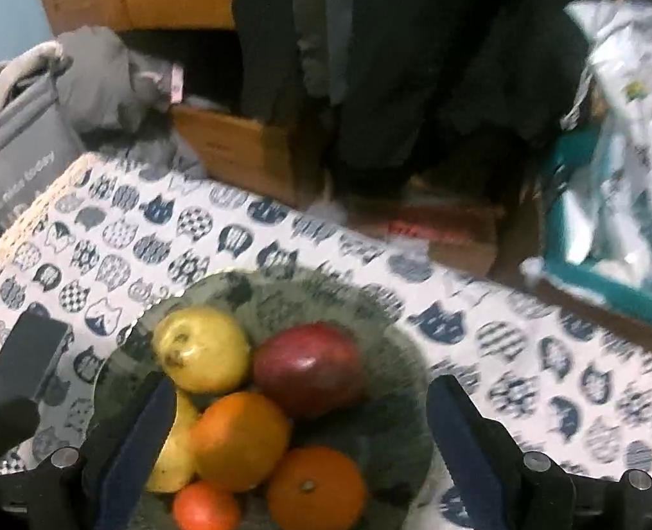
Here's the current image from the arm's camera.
please estimate depth for point (561, 51) roughly 354 mm
Between point (88, 322) and point (322, 35), which is nearer the lens? point (88, 322)
What's the camera's distance to point (185, 297)? roughly 307 mm
Where along the depth axis is point (527, 215), counting from the camera? roughly 520 mm
Give me the depth of point (616, 99). roughly 303 mm
